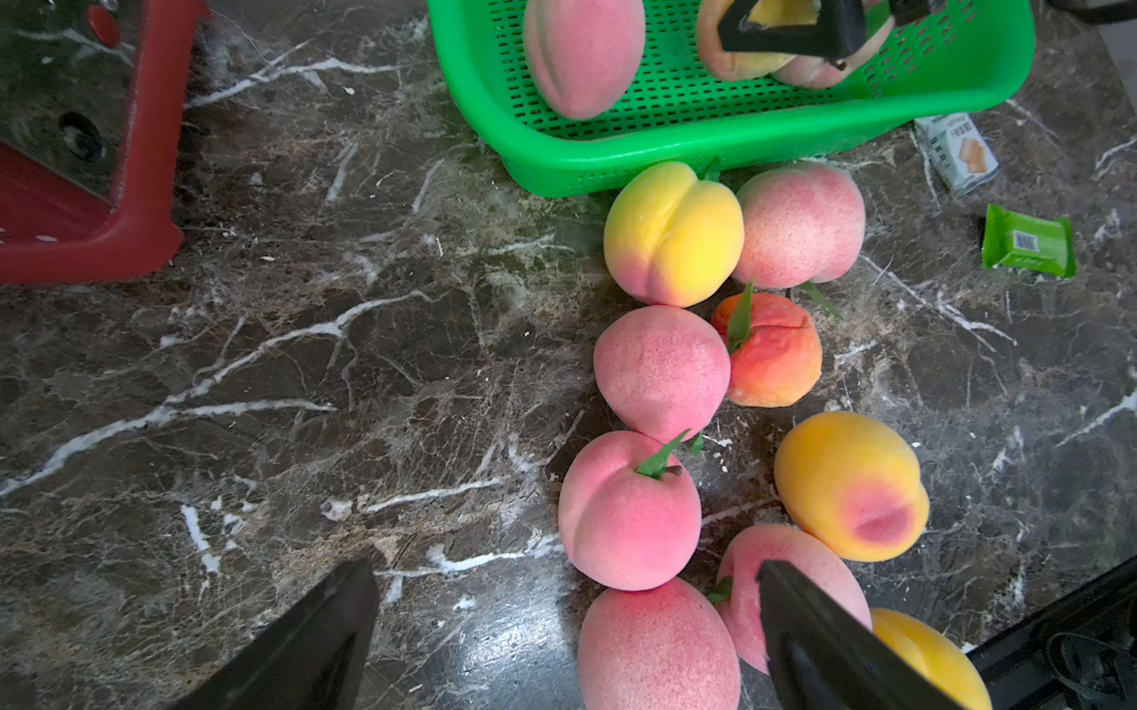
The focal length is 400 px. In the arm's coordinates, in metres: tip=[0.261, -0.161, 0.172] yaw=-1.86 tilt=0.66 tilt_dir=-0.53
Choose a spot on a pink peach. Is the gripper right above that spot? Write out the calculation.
Pink peach: pixel (657, 659)
Going straight down, the gripper lands at: (519, 483)
Error right in the picture ~ 0.062 m
Error up in the picture ~ -0.069 m
Picture right, in the arm's axes = (cos(yaw), sin(yaw)) = (cos(-1.86), sin(-1.86)) = (-0.285, -0.958)
Picture up, in the arm's axes = (-sin(yaw), cos(yaw)) = (0.958, -0.285)
Move = error right * picture right + error up * picture up = 0.062 * (-0.285, -0.958) + (-0.069) * (0.958, -0.285) = (-0.084, -0.040) m
Target = tip + move = (0.261, -0.161) + (-0.084, -0.040) = (0.177, -0.201) m
Distance to move = sqrt((-0.084)**2 + (-0.040)**2) = 0.093 m
Lined up (within 0.02 m)? 0.093 >= 0.02, so no
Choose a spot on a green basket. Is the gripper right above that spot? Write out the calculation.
Green basket: pixel (949, 65)
Going straight down, the gripper lands at: (519, 483)
Error right in the picture ~ 0.297 m
Error up in the picture ~ 0.268 m
Picture right, in the arm's axes = (cos(yaw), sin(yaw)) = (cos(-1.86), sin(-1.86)) = (-0.285, -0.958)
Picture up, in the arm's axes = (-sin(yaw), cos(yaw)) = (0.958, -0.285)
Move = error right * picture right + error up * picture up = 0.297 * (-0.285, -0.958) + 0.268 * (0.958, -0.285) = (0.172, -0.361) m
Target = tip + move = (0.261, -0.161) + (0.172, -0.361) = (0.433, -0.522) m
Distance to move = sqrt(0.172**2 + (-0.361)**2) = 0.400 m
Lined up (within 0.02 m)? 0.400 >= 0.02, so no
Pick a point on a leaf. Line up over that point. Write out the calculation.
Leaf: pixel (740, 319)
Going straight down, the gripper lands at: (519, 483)
Error right in the picture ~ 0.128 m
Error up in the picture ~ 0.092 m
Picture right, in the arm's axes = (cos(yaw), sin(yaw)) = (cos(-1.86), sin(-1.86)) = (-0.285, -0.958)
Picture up, in the arm's axes = (-sin(yaw), cos(yaw)) = (0.958, -0.285)
Move = error right * picture right + error up * picture up = 0.128 * (-0.285, -0.958) + 0.092 * (0.958, -0.285) = (0.052, -0.149) m
Target = tip + move = (0.261, -0.161) + (0.052, -0.149) = (0.313, -0.310) m
Distance to move = sqrt(0.052**2 + (-0.149)**2) = 0.158 m
Lined up already (within 0.02 m)? 0.158 >= 0.02, so no
